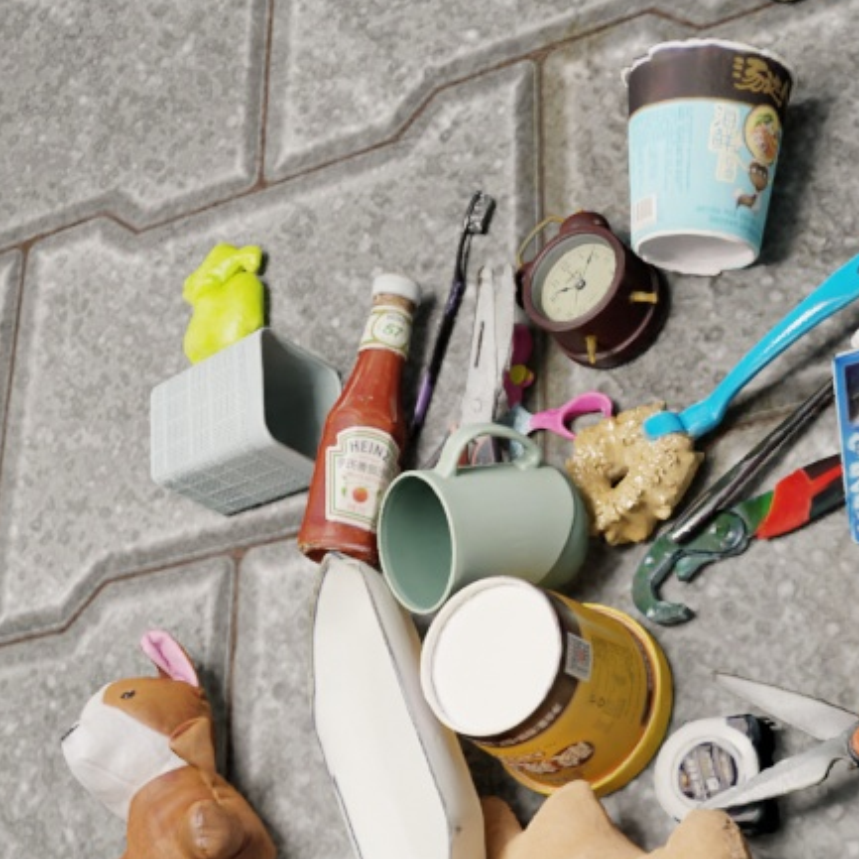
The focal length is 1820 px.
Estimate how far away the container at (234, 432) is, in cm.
126.9
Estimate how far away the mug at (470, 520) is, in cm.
108.5
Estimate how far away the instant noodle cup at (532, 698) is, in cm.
105.2
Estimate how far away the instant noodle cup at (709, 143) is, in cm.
113.4
